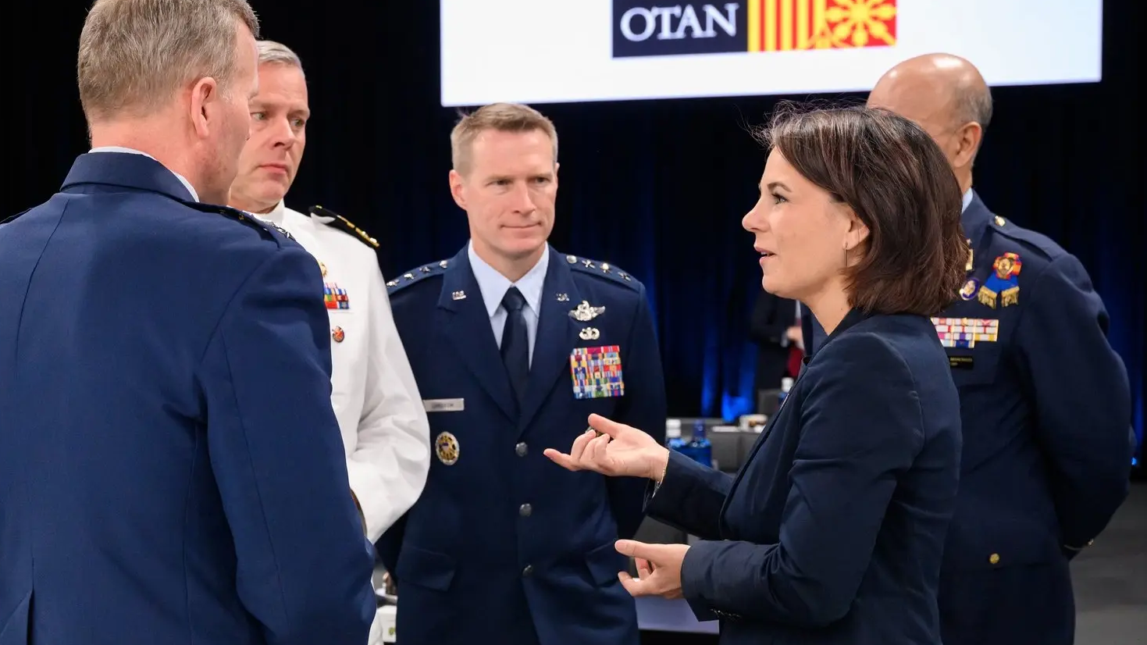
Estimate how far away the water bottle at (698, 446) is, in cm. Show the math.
Edge pixels: (704, 421), (684, 454)
Actual size ~ 15.4 cm
Size in pixels = sqrt((704 - 684)**2 + (454 - 421)**2) = 39 px
Focal length ~ 1260 px
Depth = focal length * actual size / size in pixels = 1260 * 15.4 / 39 = 497.5 cm
